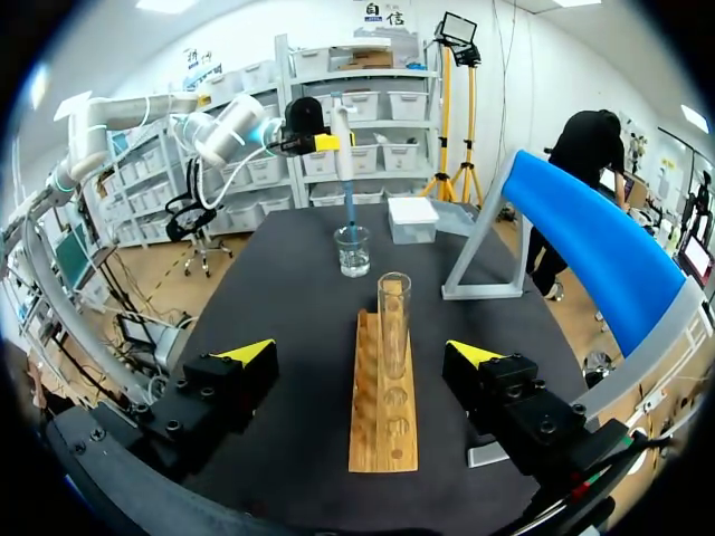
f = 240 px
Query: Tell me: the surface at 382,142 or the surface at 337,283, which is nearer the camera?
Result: the surface at 337,283
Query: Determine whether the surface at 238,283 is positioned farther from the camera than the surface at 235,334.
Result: yes
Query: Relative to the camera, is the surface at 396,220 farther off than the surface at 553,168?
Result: yes
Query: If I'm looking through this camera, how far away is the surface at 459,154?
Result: 204.1 centimetres
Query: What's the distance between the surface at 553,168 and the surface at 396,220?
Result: 36.3 centimetres
